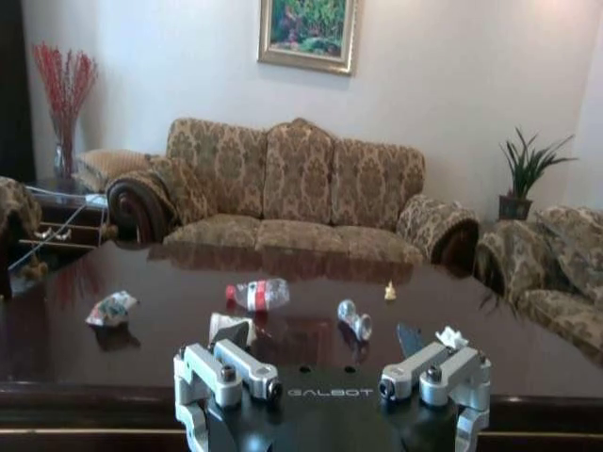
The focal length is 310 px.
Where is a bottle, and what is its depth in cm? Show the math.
Pixel: (256, 294)
Edges: (227, 301), (289, 291)
Span in pixels = sqrt((289 - 227)^2 + (301 - 291)^2) = 63 px
True span: about 20.5 cm
Distance from the camera = focal length * true span / span in pixels = 310 * 20.5 / 63 = 100.9 cm
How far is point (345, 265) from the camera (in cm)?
142.5
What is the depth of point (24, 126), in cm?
239.4
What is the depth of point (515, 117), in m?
2.80
